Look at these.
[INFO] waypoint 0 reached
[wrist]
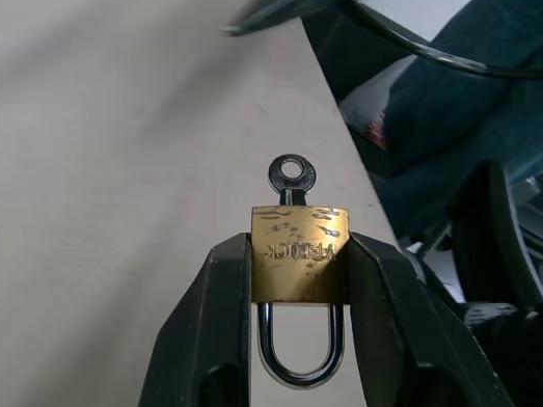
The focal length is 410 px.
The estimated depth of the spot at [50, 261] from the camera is 16 centimeters.
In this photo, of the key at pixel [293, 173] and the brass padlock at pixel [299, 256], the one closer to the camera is the brass padlock.
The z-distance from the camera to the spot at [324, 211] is 10 centimeters.
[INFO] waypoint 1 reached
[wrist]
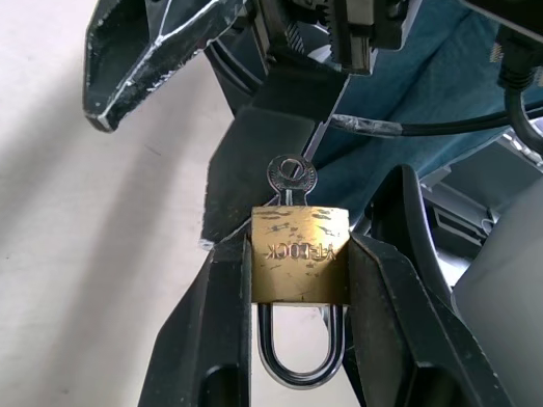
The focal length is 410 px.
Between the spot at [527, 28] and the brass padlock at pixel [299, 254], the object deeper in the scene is the spot at [527, 28].
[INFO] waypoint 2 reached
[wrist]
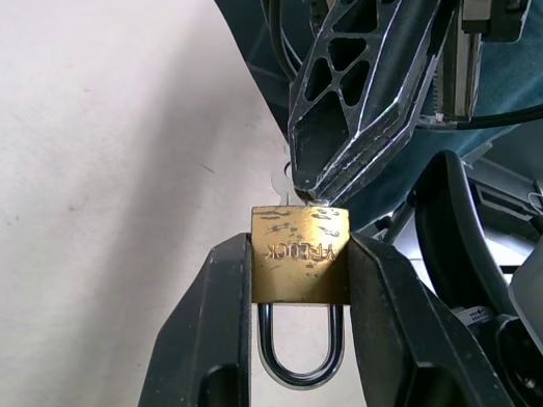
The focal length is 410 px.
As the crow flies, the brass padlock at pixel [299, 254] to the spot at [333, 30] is 5 centimeters.
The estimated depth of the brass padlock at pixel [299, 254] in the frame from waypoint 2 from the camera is 9 centimeters.
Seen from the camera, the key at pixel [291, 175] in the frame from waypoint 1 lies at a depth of 11 centimeters.
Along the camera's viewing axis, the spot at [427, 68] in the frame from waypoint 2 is 11 centimeters out.
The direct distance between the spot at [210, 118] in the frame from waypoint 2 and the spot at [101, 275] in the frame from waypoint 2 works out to 14 centimeters.
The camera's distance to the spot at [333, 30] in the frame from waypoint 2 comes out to 10 centimeters.
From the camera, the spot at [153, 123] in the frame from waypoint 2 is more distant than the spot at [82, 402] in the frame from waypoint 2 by 11 centimeters.
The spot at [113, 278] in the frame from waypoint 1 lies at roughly 19 centimeters from the camera.
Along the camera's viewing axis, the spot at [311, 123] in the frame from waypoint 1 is 14 centimeters out.
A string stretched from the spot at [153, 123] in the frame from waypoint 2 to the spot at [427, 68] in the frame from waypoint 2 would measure 19 centimeters.
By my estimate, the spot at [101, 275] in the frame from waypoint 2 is 19 centimeters from the camera.
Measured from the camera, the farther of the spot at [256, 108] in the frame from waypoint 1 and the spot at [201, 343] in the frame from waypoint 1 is the spot at [256, 108] in the frame from waypoint 1.
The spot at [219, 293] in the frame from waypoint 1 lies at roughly 7 centimeters from the camera.
